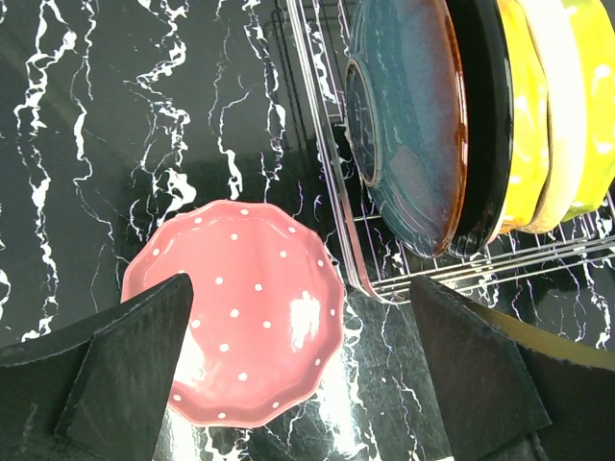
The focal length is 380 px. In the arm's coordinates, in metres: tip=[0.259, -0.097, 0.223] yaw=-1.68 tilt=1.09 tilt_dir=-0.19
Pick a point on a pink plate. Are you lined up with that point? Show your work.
Pink plate: at (263, 333)
Going straight down, the gripper lands at: (270, 302)
Gap right in the image ≈ -0.006 m
Gap up in the image ≈ -0.028 m
Image right, in the arm's axes = (cos(yaw), sin(yaw)) = (cos(-1.68), sin(-1.68)) = (-0.109, -0.994)
Image up, in the arm's axes = (-sin(yaw), cos(yaw)) = (0.994, -0.109)
Move = gap right × image right + gap up × image up = -0.006 × (-0.109, -0.994) + (-0.028) × (0.994, -0.109) = (-0.027, 0.009) m
New position = tip + move = (0.259, -0.097) + (-0.027, 0.009) = (0.232, -0.088) m
Length of the move = √((-0.027)² + 0.009²) = 0.028 m
Lined up (within 0.02 m)? 0.028 ≥ 0.02, so no
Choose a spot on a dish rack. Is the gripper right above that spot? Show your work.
Dish rack: at (381, 268)
Going straight down, the gripper lands at: (270, 302)
Gap right in the image ≈ 0.111 m
Gap up in the image ≈ 0.037 m
Image right, in the arm's axes = (cos(yaw), sin(yaw)) = (cos(-1.68), sin(-1.68)) = (-0.109, -0.994)
Image up, in the arm's axes = (-sin(yaw), cos(yaw)) = (0.994, -0.109)
Move = gap right × image right + gap up × image up = 0.111 × (-0.109, -0.994) + 0.037 × (0.994, -0.109) = (0.025, -0.114) m
New position = tip + move = (0.259, -0.097) + (0.025, -0.114) = (0.284, -0.211) m
Length of the move = √(0.025² + (-0.114)²) = 0.117 m
Lined up (within 0.02 m)? 0.117 ≥ 0.02, so no
